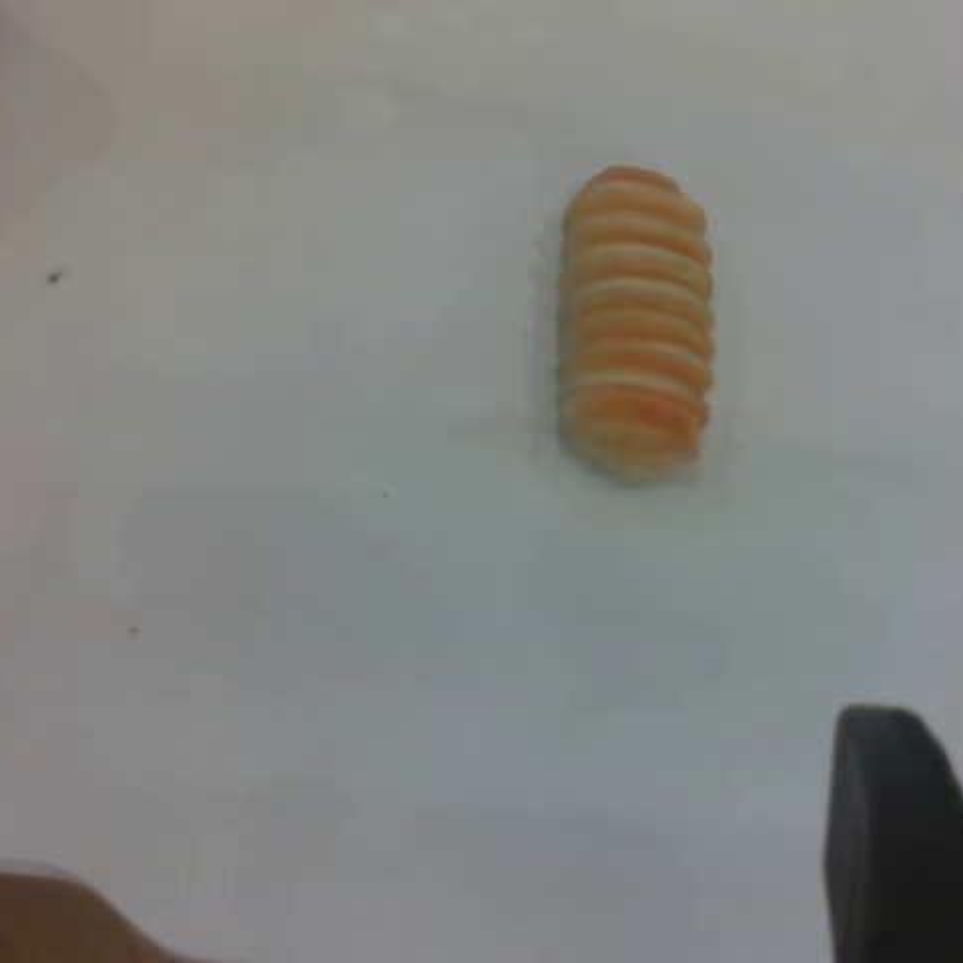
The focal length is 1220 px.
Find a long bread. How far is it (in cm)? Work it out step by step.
Position in the image: (636, 322)
Edge pixels: (556, 325), (713, 325)
Size in the image = 713 - 556 = 157 px
Actual size: about 6.4 cm
Distance from the camera = focal length * actual size / size in the image = 1220 * 6.4 / 157 = 49.7 cm
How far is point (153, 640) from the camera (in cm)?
44.6
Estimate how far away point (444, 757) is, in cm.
43.0
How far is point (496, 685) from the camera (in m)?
0.445
